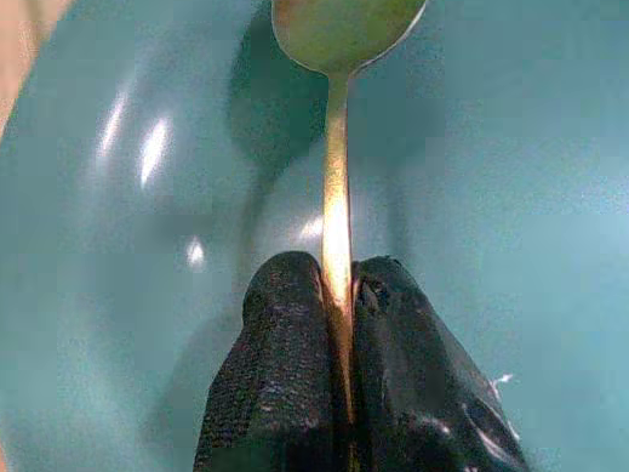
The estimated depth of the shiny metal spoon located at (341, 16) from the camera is 0.12 meters.
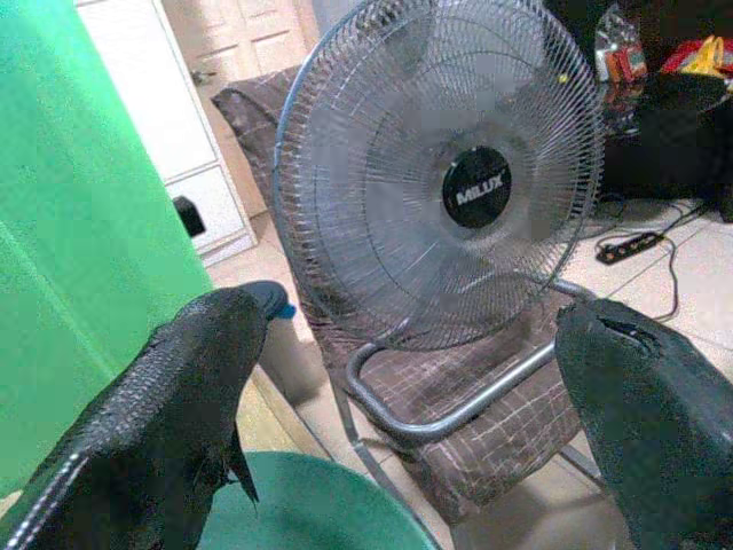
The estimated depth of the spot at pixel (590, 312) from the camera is 0.09 meters.
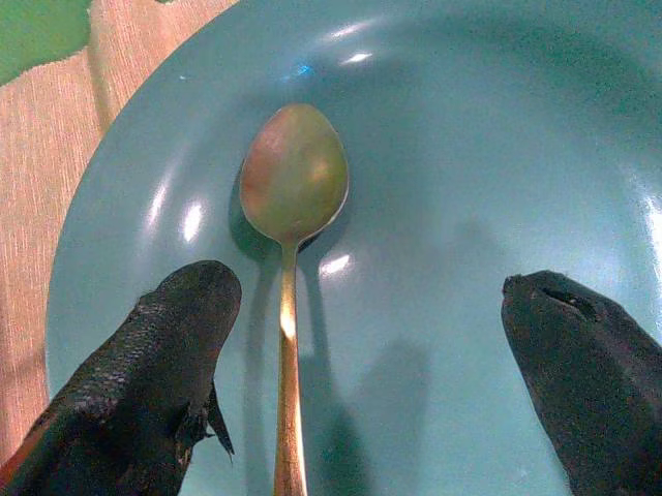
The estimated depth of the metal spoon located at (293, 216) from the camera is 0.14 meters.
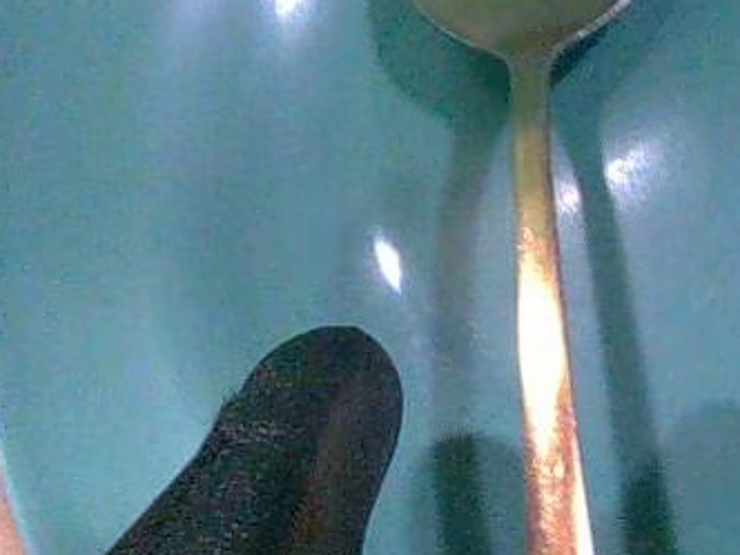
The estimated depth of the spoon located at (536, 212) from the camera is 0.12 meters.
